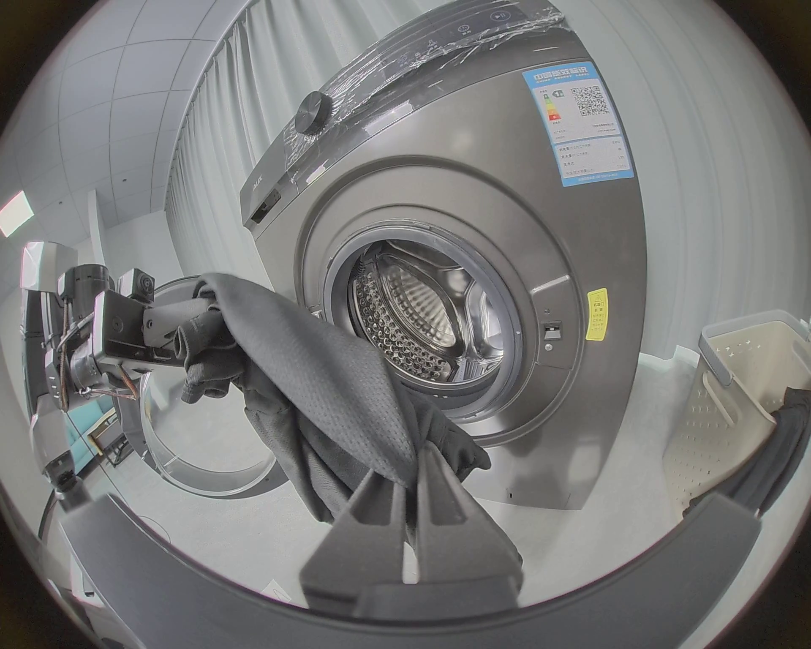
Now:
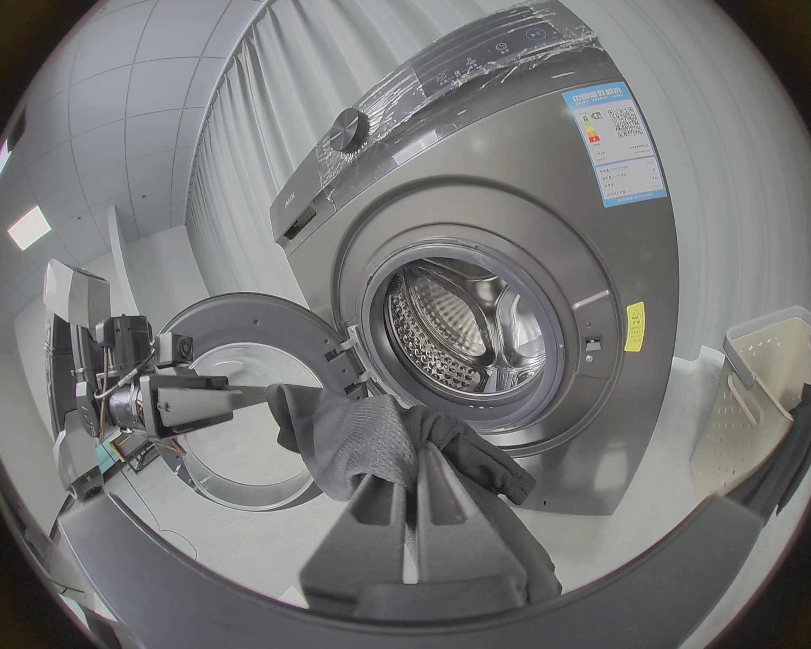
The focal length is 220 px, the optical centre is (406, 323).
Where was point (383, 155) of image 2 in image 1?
[343, 137]
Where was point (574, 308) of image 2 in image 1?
[532, 294]
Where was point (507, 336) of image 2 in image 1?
[477, 327]
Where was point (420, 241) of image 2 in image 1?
[377, 223]
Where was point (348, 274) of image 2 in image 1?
[311, 258]
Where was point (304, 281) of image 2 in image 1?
[270, 265]
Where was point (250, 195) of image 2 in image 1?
[229, 180]
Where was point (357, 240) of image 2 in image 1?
[319, 223]
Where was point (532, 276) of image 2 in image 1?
[488, 259]
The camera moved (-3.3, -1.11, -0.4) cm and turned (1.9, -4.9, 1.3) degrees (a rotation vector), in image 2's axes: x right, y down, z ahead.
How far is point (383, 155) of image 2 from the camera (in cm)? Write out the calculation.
Match in image 1: (343, 137)
Lens distortion: too large to triangulate
Depth ≈ 22.1 cm
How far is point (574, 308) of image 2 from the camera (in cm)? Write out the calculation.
Match in image 1: (532, 294)
Lens distortion: too large to triangulate
Depth ≈ 19.8 cm
